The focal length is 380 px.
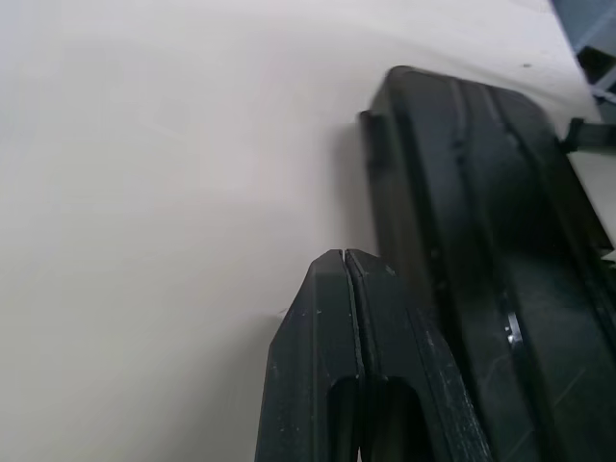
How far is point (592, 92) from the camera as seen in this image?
0.251 metres

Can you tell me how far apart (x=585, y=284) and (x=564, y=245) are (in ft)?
0.044

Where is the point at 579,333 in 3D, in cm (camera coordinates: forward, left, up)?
(10.4, -7.5, -2.8)

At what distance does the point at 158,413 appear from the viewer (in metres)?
0.091

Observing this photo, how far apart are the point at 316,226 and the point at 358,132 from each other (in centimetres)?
5.4

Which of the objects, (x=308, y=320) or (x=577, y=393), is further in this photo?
(x=577, y=393)

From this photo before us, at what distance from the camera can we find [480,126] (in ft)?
0.465

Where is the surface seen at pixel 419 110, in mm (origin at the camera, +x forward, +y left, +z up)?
(136, -40, 45)

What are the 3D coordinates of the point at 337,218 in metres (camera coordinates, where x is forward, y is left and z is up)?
(0.134, -0.010, 0.006)

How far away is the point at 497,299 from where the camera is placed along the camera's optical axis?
10.2 cm

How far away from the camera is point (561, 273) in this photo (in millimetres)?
114

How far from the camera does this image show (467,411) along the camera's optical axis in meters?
0.055

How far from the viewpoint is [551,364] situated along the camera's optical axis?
9.6 cm

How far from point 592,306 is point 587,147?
0.276 ft

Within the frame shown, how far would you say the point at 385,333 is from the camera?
63 millimetres

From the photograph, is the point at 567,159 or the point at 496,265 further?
the point at 567,159

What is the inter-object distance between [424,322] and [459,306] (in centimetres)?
3.7

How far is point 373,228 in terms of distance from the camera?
0.441 ft

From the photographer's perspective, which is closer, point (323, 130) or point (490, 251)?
point (490, 251)

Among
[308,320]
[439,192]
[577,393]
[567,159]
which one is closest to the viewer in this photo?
[308,320]

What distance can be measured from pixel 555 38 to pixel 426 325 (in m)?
0.314

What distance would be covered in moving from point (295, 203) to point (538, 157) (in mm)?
94

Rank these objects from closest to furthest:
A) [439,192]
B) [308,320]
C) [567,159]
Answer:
1. [308,320]
2. [439,192]
3. [567,159]
